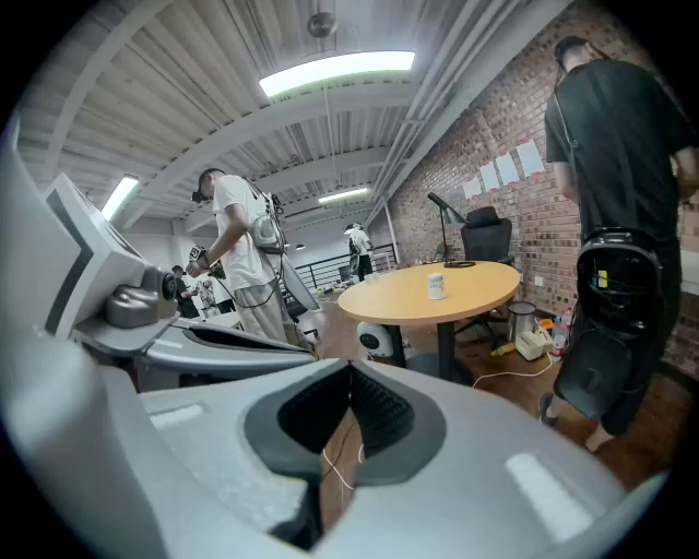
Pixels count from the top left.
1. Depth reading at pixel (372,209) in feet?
17.1 feet
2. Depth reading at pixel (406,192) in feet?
11.8 feet
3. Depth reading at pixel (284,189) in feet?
9.9 feet
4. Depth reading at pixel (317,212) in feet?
16.3 feet
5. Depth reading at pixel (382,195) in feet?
16.5 feet
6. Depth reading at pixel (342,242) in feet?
17.5 feet
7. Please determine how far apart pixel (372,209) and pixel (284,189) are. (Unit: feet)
10.1 feet
